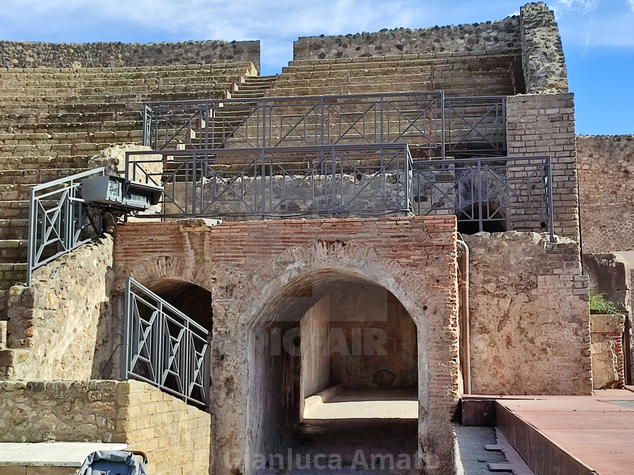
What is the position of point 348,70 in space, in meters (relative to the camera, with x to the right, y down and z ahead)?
(0.74, -3.91, 17.19)

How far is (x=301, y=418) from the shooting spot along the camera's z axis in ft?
44.2

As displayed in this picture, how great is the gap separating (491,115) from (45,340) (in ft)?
30.5

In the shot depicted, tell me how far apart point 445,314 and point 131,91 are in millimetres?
11250

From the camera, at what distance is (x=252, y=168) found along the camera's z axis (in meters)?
13.3

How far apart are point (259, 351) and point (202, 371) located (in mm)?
910

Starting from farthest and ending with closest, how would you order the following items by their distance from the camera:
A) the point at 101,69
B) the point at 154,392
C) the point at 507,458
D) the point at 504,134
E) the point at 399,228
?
the point at 101,69, the point at 504,134, the point at 399,228, the point at 154,392, the point at 507,458

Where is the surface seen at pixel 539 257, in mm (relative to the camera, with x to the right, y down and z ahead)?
(2941, 268, 9695)

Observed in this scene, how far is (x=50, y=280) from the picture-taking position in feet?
27.6

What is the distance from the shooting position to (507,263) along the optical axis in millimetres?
9750

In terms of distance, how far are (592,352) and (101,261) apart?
25.0 feet

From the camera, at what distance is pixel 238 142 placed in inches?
538

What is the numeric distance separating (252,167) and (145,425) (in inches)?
268

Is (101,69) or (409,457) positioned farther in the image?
(101,69)

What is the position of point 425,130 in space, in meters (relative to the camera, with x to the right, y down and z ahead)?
(2.04, -2.01, 13.73)

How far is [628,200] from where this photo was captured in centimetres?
1975

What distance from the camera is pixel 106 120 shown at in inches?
592

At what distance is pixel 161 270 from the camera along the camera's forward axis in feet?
32.0

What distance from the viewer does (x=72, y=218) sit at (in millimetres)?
9250

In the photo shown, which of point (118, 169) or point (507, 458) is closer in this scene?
point (507, 458)

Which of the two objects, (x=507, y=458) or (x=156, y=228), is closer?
(x=507, y=458)

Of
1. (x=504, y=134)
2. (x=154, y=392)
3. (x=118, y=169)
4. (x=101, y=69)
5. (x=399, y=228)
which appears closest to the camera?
(x=154, y=392)

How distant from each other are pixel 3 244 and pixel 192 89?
855cm
